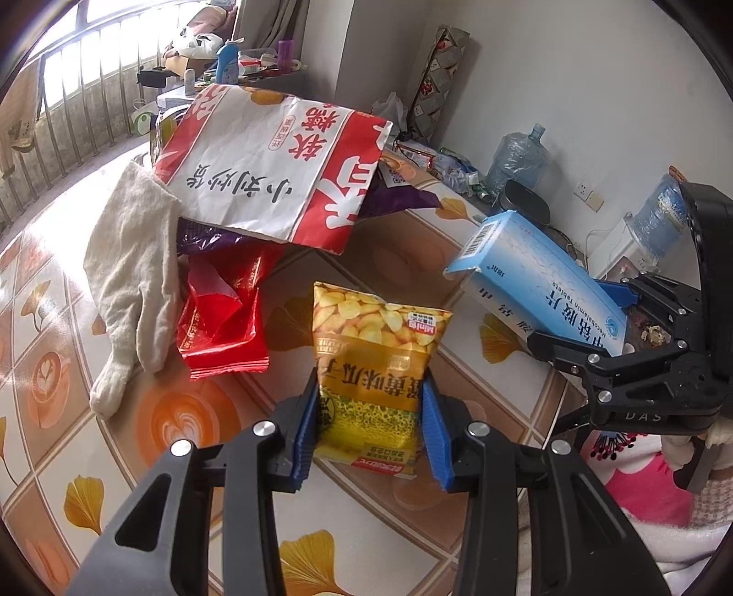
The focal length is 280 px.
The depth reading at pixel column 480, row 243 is 7.0 inches.
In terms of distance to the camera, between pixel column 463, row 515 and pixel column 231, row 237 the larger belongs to pixel column 231, row 237.
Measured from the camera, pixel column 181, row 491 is 1.9 inches away.
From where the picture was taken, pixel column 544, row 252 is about 6.4 inches away.
